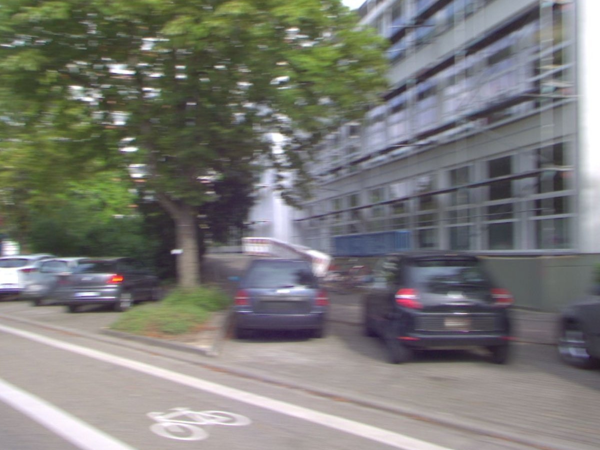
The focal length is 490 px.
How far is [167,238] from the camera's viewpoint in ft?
70.6

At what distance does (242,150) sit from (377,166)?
712 cm

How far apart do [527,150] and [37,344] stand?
515 inches

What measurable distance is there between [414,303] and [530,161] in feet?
30.8

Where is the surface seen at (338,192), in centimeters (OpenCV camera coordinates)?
(194, -158, 2515)

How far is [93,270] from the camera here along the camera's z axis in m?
14.1

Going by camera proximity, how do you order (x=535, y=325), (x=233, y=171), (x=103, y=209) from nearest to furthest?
(x=535, y=325)
(x=233, y=171)
(x=103, y=209)

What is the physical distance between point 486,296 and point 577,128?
825 centimetres

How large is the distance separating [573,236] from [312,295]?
26.6 feet

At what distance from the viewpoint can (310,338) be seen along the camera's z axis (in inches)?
346

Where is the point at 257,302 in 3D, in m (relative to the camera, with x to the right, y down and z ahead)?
(-0.70, 1.23, 8.03)

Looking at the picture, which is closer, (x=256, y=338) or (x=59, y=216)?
(x=256, y=338)

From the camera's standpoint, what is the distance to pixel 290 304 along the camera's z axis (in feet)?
26.4

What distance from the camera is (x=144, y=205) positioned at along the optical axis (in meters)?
18.8

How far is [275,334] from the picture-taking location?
30.2 ft

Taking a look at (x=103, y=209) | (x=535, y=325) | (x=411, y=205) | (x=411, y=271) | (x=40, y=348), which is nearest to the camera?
(x=411, y=271)

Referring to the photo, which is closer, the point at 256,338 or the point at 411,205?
the point at 256,338

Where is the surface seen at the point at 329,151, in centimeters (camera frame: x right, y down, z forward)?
(145, -354, 2501)

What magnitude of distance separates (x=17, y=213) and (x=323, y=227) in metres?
15.0

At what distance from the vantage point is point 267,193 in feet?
101

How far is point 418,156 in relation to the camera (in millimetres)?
18877

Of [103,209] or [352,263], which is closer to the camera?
[352,263]

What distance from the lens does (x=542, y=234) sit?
543 inches
